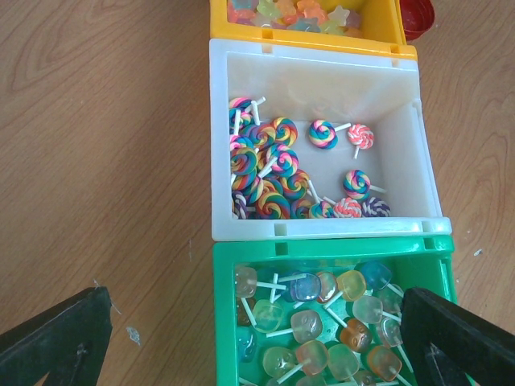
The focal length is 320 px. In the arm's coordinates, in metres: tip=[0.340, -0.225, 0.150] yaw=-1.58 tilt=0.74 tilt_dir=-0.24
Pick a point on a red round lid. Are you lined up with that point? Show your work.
Red round lid: pixel (417, 12)
Spot straight below the gripper: (231, 299)
Gap right in the image ≈ 0.203 m
Gap up in the image ≈ 0.287 m
Image right, in the arm's axes = (cos(yaw), sin(yaw)) = (cos(-1.58), sin(-1.58)) = (-0.009, -1.000)
Image up, in the arm's axes = (-sin(yaw), cos(yaw)) = (1.000, -0.009)
Move = gap right × image right + gap up × image up = 0.203 × (-0.009, -1.000) + 0.287 × (1.000, -0.009) = (0.285, -0.206) m
New position = tip + move = (0.340, -0.225) + (0.285, -0.206) = (0.625, -0.431) m
Distance to move = √(0.285² + (-0.206)²) = 0.352 m
Lined up (within 0.02 m)? 0.352 ≥ 0.02, so no
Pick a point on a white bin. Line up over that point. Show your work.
White bin: pixel (308, 84)
Spot straight below the gripper: (231, 299)
Gap right in the image ≈ 0.055 m
Gap up in the image ≈ 0.143 m
Image right, in the arm's axes = (cos(yaw), sin(yaw)) = (cos(-1.58), sin(-1.58)) = (-0.009, -1.000)
Image up, in the arm's axes = (-sin(yaw), cos(yaw)) = (1.000, -0.009)
Move = gap right × image right + gap up × image up = 0.055 × (-0.009, -1.000) + 0.143 × (1.000, -0.009) = (0.143, -0.056) m
New position = tip + move = (0.340, -0.225) + (0.143, -0.056) = (0.483, -0.281) m
Distance to move = √(0.143² + (-0.056)²) = 0.154 m
Lined up before moving (within 0.02 m)? 0.154 ≥ 0.02, so no
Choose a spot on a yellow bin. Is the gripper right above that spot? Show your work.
Yellow bin: pixel (381, 19)
Spot straight below the gripper: (231, 299)
Gap right in the image ≈ 0.135 m
Gap up in the image ≈ 0.233 m
Image right, in the arm's axes = (cos(yaw), sin(yaw)) = (cos(-1.58), sin(-1.58)) = (-0.009, -1.000)
Image up, in the arm's axes = (-sin(yaw), cos(yaw)) = (1.000, -0.009)
Move = gap right × image right + gap up × image up = 0.135 × (-0.009, -1.000) + 0.233 × (1.000, -0.009) = (0.232, -0.137) m
New position = tip + move = (0.340, -0.225) + (0.232, -0.137) = (0.572, -0.362) m
Distance to move = √(0.232² + (-0.137)²) = 0.269 m
Lined up (within 0.02 m)? 0.269 ≥ 0.02, so no
